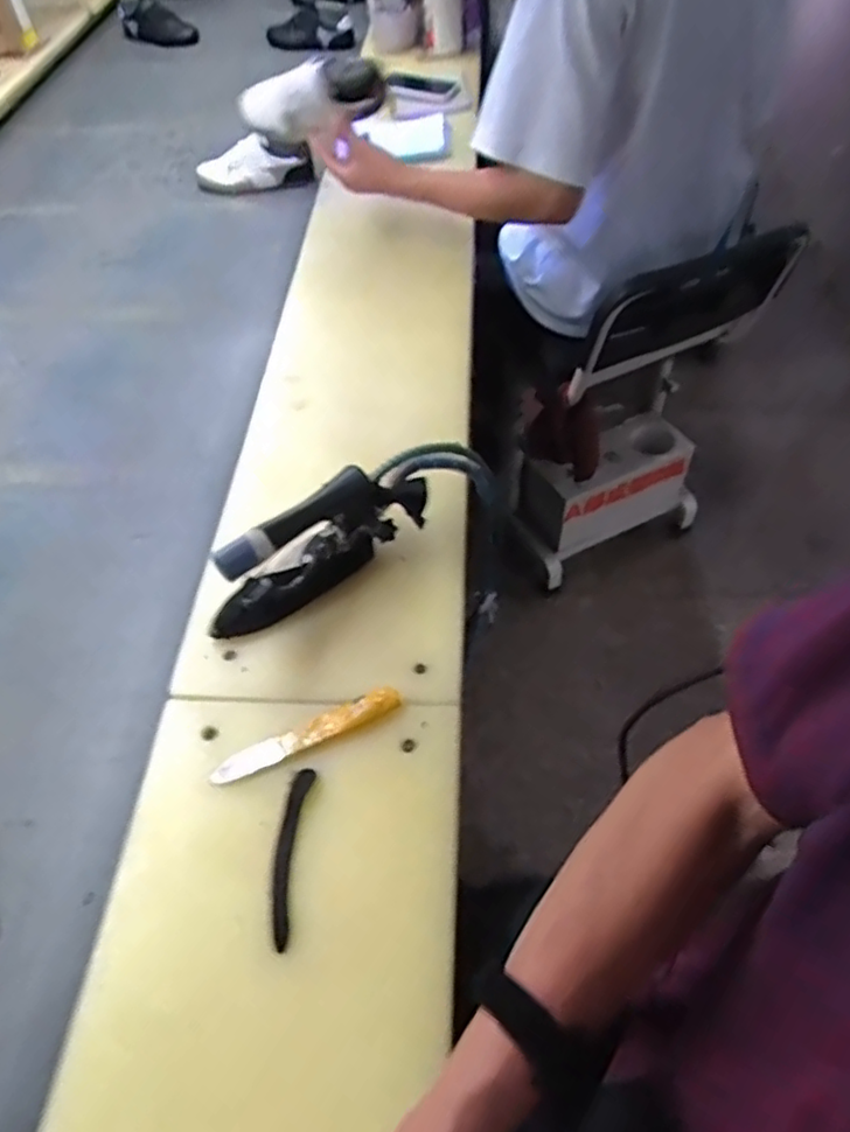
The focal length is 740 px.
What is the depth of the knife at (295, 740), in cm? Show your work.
Edges: (210, 778), (400, 695)
Physical size across the view ~ 18.1 cm
Apparent size = sqrt((400 - 210)**2 + (778 - 695)**2) = 207 px
Depth = focal length * physical size / apparent size = 740 * 18.1 / 207 = 64.7 cm
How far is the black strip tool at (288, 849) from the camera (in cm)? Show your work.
Edges: (305, 768), (275, 950)
Physical size across the view ~ 14.8 cm
Apparent size = sqrt((305 - 275)**2 + (950 - 768)**2) = 184 px
Depth = focal length * physical size / apparent size = 740 * 14.8 / 184 = 59.5 cm
